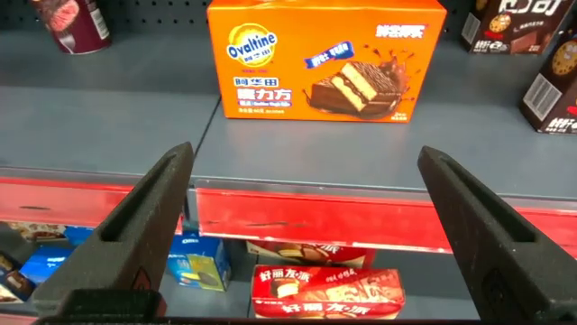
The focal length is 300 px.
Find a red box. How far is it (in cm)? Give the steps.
Pixel: (325, 289)
Endpoints: (251, 291), (404, 293)
Size in the image = √((404 - 251)² + (293 - 291)²) = 153 px
Physical size ≈ 22.7 cm
Distance from the camera = focal length × physical size / size in the image = 300 × 22.7 / 153 = 44.5 cm
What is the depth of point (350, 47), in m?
0.213
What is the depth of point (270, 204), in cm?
21.8
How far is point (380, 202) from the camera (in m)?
0.212
